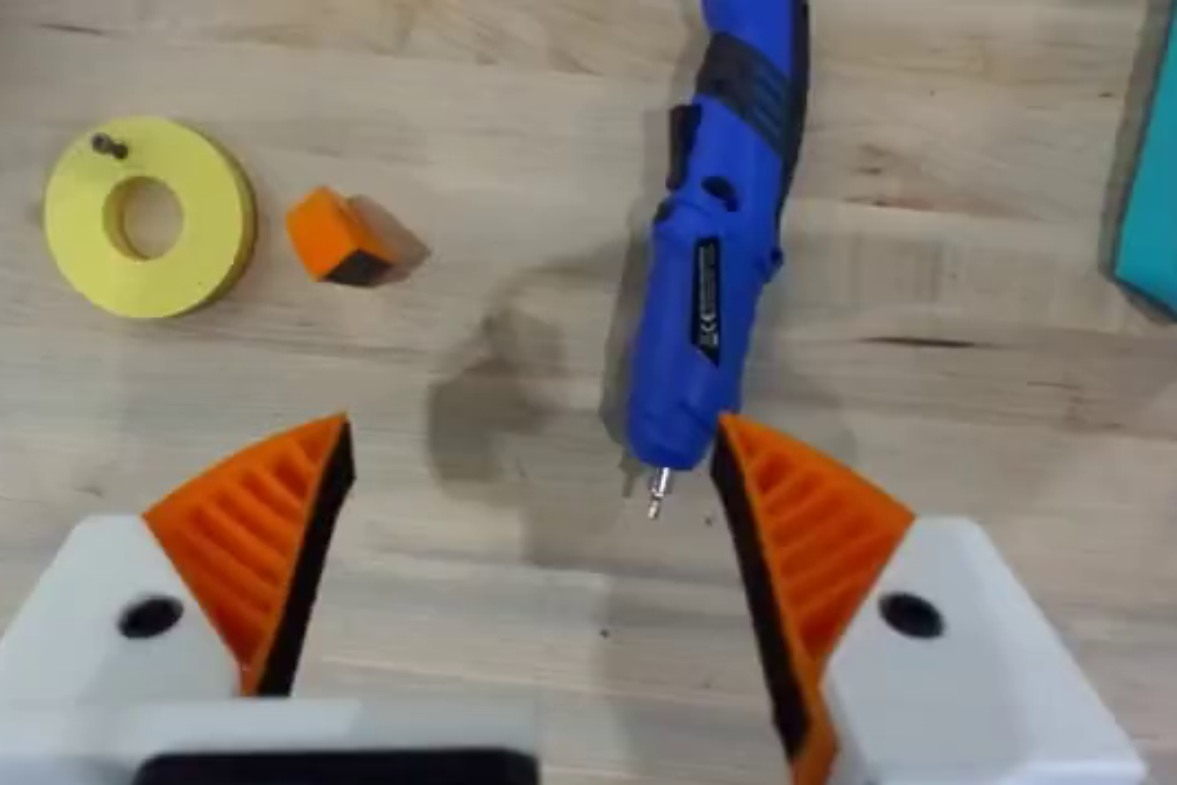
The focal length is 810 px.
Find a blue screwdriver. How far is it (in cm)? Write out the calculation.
Location: (735, 131)
Edges: (654, 247), (776, 266)
Apparent size = √((776 − 654)² + (266 − 247)²) = 123 px
Actual size ≈ 5.1 cm
Distance = focal length × actual size ÷ apparent size = 810 × 5.1 ÷ 123 = 33.6 cm
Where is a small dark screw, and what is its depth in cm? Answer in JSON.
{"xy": [109, 146], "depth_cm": 35.1}
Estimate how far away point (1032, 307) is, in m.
0.367
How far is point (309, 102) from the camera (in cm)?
36.8
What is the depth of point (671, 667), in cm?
38.7
